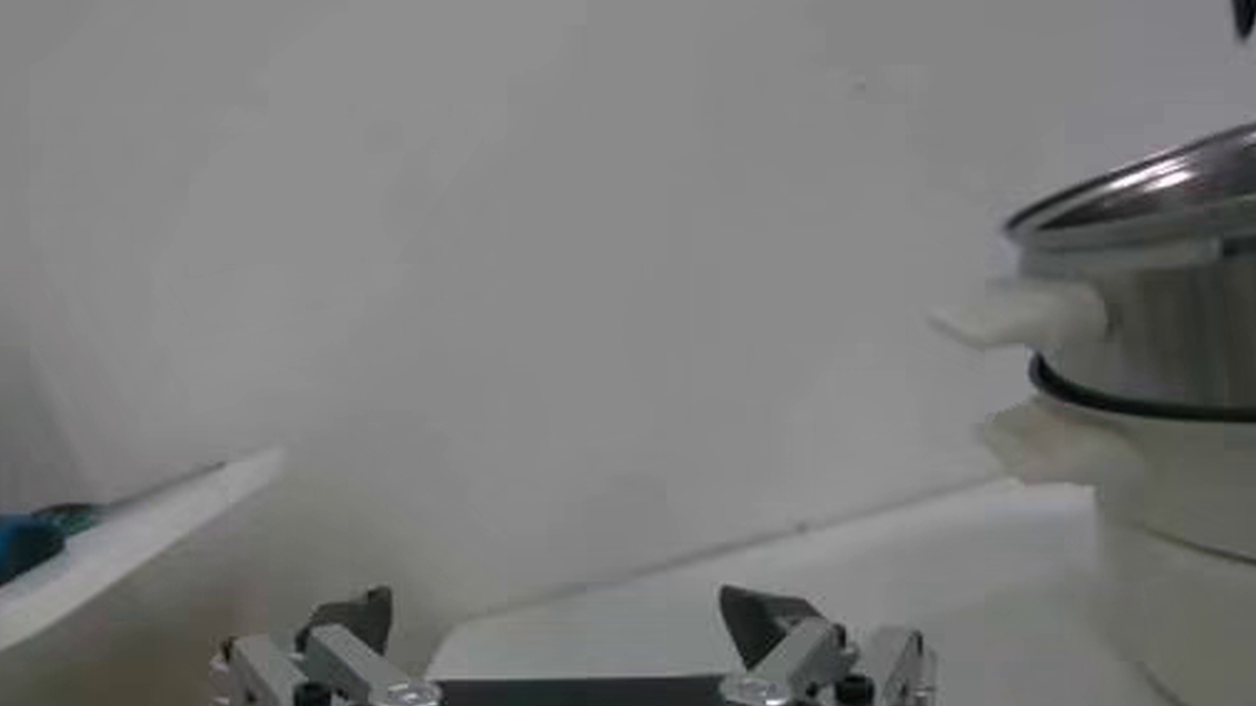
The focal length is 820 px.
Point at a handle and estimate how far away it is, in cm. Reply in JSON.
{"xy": [1050, 448], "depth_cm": 33.1}
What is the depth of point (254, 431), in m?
0.754
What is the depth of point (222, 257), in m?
0.729
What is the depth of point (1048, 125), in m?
0.595
